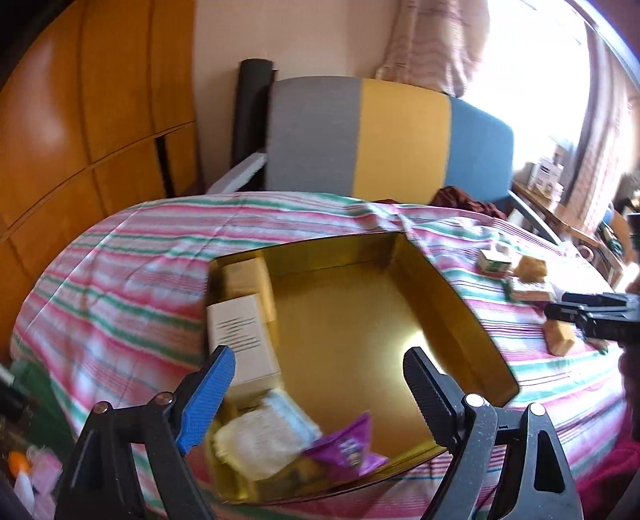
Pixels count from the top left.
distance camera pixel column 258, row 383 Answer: 17.6 cm
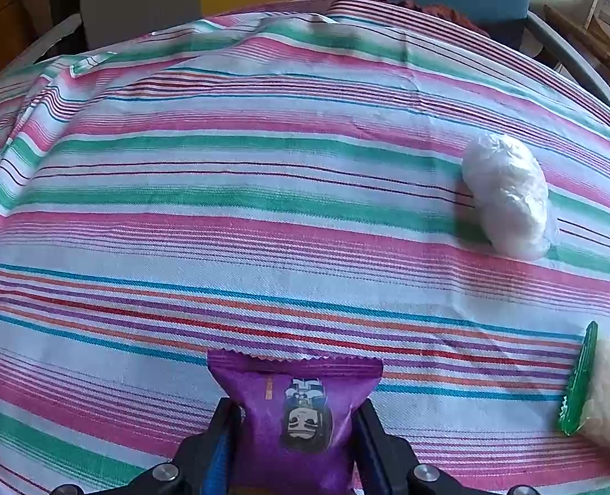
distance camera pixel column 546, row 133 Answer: 22.0 cm
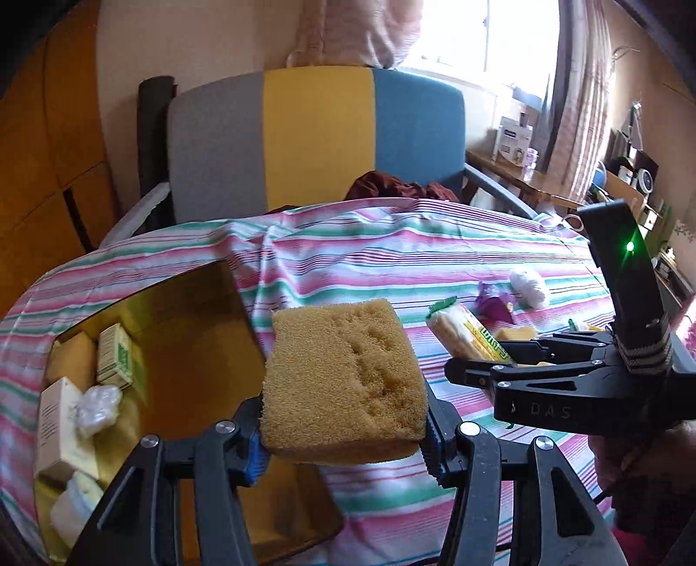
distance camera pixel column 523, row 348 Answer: 17.4 cm
